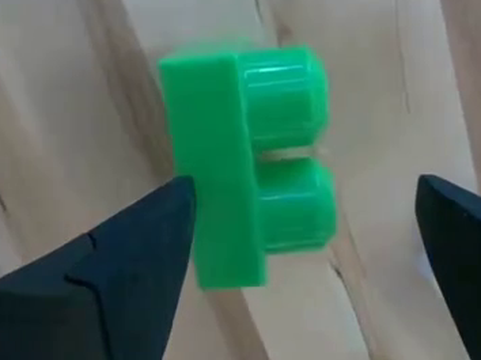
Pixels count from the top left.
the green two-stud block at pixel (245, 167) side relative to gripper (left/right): left
